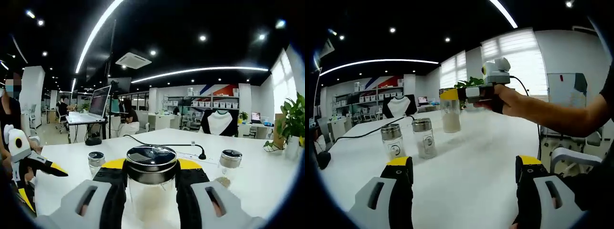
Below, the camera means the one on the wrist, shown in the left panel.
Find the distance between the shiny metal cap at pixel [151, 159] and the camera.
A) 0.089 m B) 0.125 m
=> A
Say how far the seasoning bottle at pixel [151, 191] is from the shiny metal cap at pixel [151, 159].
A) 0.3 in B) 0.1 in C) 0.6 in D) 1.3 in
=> D
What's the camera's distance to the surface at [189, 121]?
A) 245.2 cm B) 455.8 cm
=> B
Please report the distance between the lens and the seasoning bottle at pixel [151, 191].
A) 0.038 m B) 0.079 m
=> B
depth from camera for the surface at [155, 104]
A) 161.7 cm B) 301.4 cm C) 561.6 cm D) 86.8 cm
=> C
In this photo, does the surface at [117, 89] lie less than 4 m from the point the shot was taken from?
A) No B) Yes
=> B
